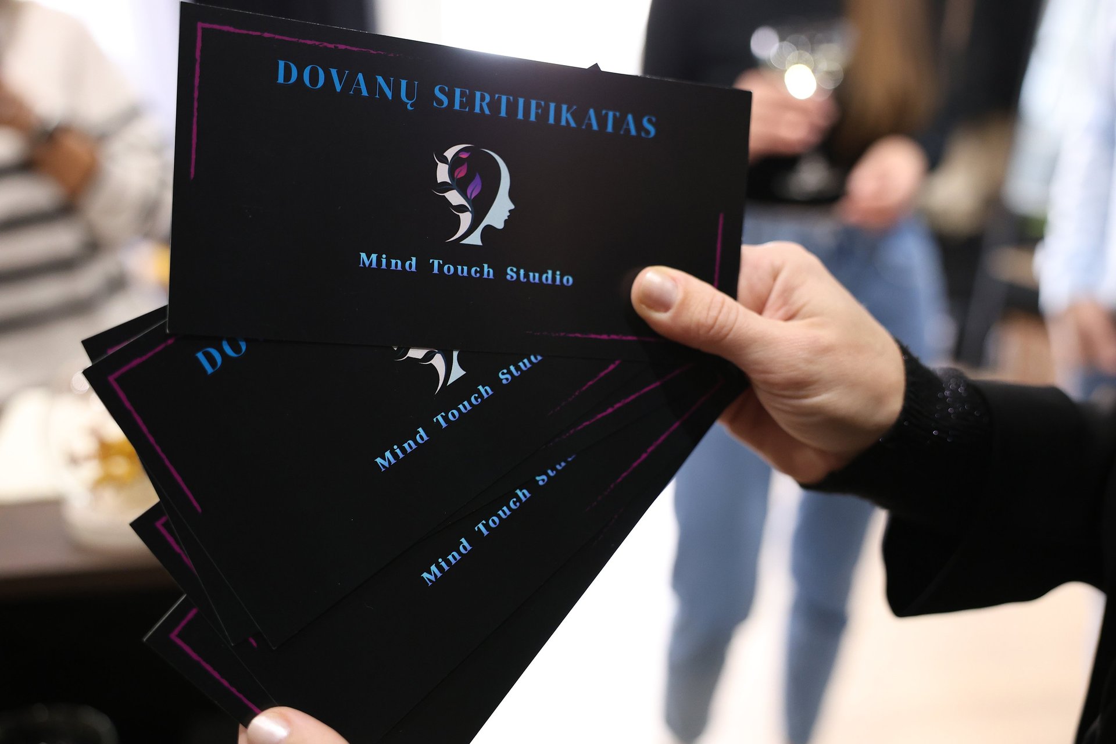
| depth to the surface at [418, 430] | 299 millimeters |
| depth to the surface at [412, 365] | 298 millimeters |
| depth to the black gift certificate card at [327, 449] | 288 millimeters |
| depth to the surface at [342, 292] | 287 millimeters |
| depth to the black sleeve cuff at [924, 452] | 360 millimeters |
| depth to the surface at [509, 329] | 306 millimeters |
